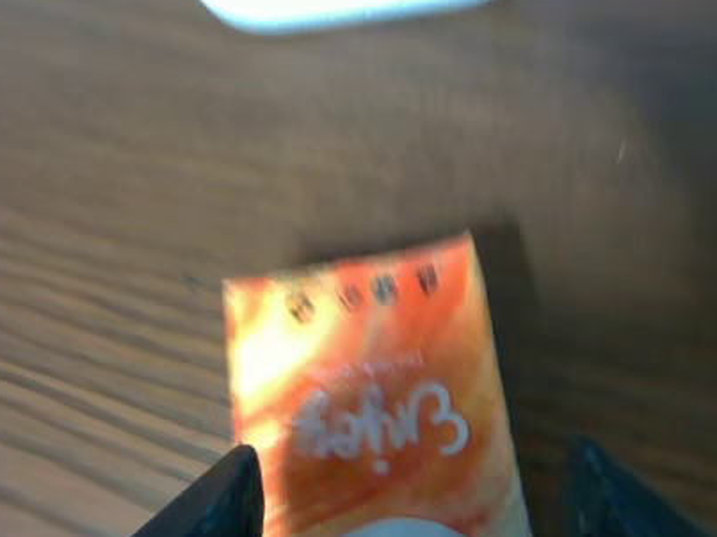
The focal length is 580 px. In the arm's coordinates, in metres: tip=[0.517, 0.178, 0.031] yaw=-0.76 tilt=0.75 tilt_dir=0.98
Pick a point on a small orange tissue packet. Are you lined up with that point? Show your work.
Small orange tissue packet: at (369, 408)
Where the gripper would land if it went straight down: (400, 493)
Gap right in the image ≈ -0.005 m
Gap up in the image ≈ 0.013 m
Image right, in the arm's axes = (cos(yaw), sin(yaw)) = (cos(-0.76), sin(-0.76)) = (0.725, -0.689)
Image up, in the arm's axes = (-sin(yaw), cos(yaw)) = (0.689, 0.725)
Move = gap right × image right + gap up × image up = -0.005 × (0.725, -0.689) + 0.013 × (0.689, 0.725) = (0.005, 0.013) m
New position = tip + move = (0.517, 0.178) + (0.005, 0.013) = (0.522, 0.191) m
Length of the move = √(0.005² + 0.013²) = 0.014 m
Lined up (within 0.02 m)? 0.014 < 0.02, so yes
